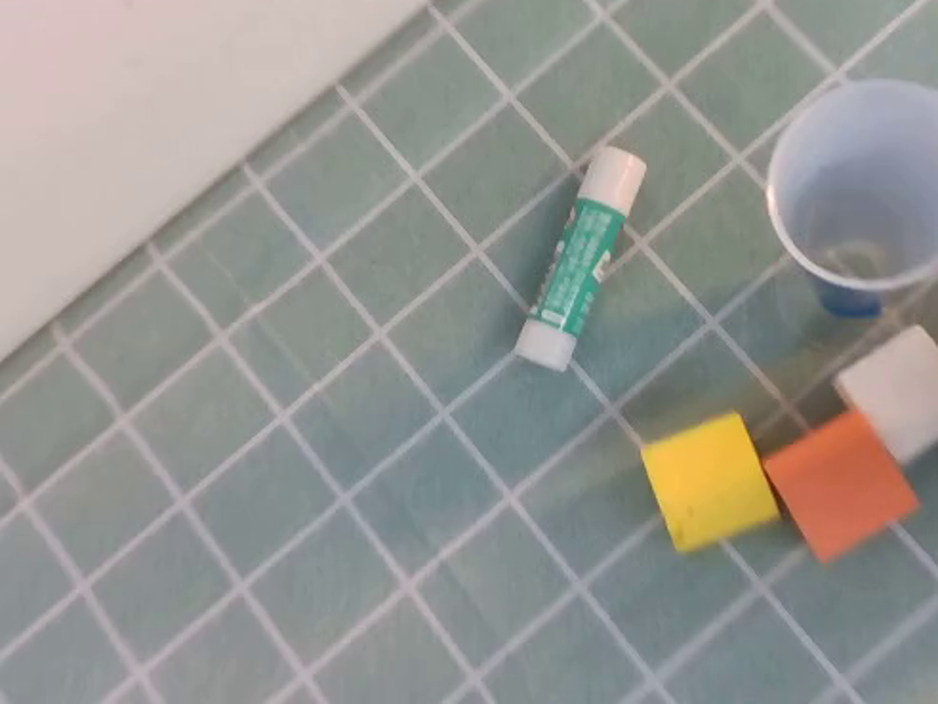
Which horizontal direction in the image must a gripper holding the white block near <908, 390> go to deliver it to the yellow block near <706, 474>, right or left?
1: left
2: right
-> 1
Tallying items from right to left across the image, does the yellow block near <706, 474> get tallied before the white block near <908, 390>?
1: no
2: yes
-> 1
